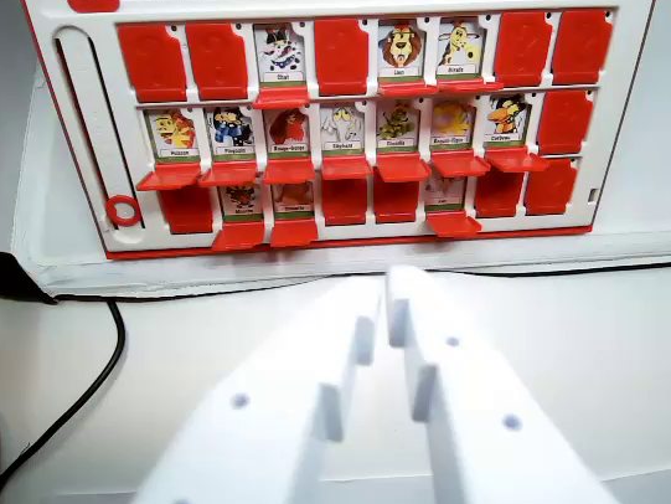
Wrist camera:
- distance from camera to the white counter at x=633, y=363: 28.1 cm
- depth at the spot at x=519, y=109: 24.8 cm
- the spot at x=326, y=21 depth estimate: 21.3 cm
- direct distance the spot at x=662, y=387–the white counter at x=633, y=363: 2.2 cm
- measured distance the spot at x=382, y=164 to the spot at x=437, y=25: 7.6 cm
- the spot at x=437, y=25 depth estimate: 21.9 cm
